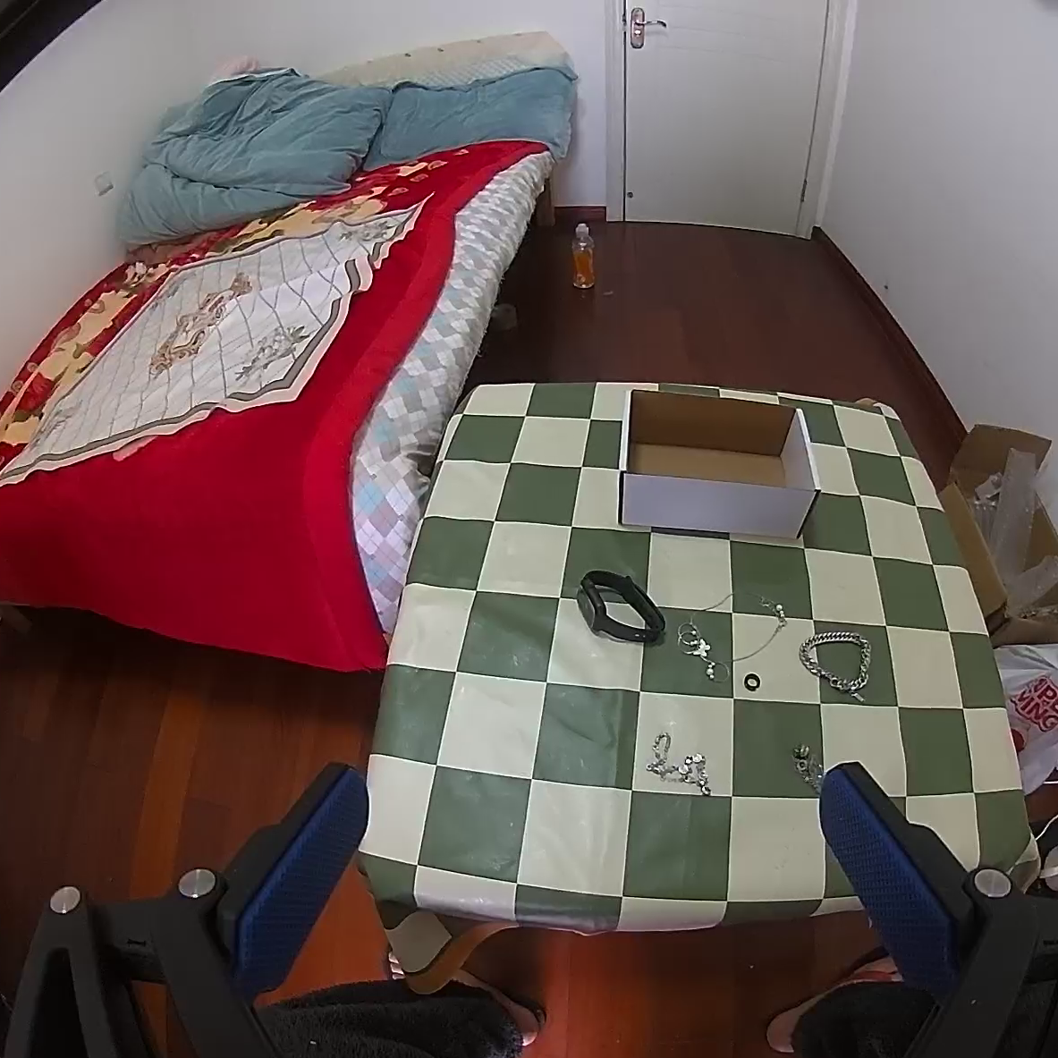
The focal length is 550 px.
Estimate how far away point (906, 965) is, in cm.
6.4
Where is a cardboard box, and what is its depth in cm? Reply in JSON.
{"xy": [704, 464], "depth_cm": 55.7}
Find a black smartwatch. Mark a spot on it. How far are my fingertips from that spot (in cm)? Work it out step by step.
Where the fingertips would meet: pixel (591, 748), depth ~ 13.1 cm
Black smartwatch: pixel (589, 597), depth ~ 44.5 cm
Ahead = object depth - fingertip depth = 44.5 - 13.1 = 31.4 cm
Right of the fingertips ~ -0.2 cm
Down from the fingertips ~ -4.1 cm
Straight-line distance = sqrt(ahead**2 + right**2 + down**2) = sqrt(31.4**2 + (-0.2)**2 + (-4.1)**2) = 31.7 cm
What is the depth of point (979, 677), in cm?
42.7
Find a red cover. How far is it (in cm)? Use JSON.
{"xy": [222, 533], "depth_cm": 53.3}
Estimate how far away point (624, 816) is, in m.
0.379
